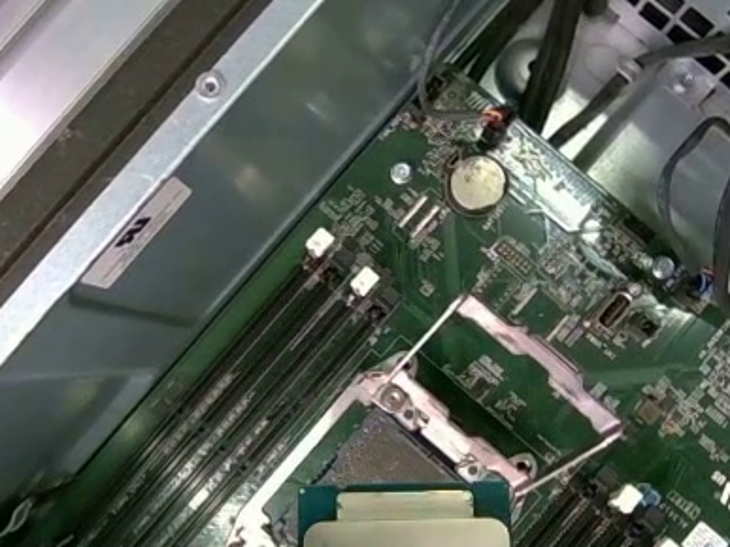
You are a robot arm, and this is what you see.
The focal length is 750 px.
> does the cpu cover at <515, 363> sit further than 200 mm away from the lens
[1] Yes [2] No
[1]
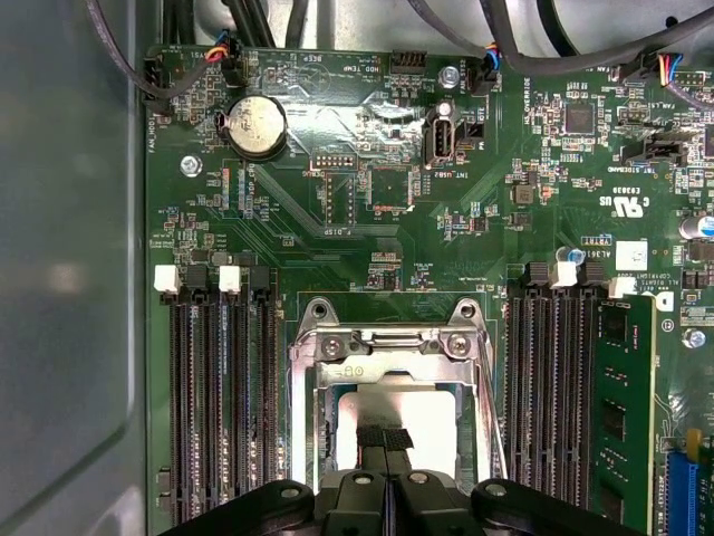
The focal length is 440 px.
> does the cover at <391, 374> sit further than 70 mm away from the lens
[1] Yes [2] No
[1]
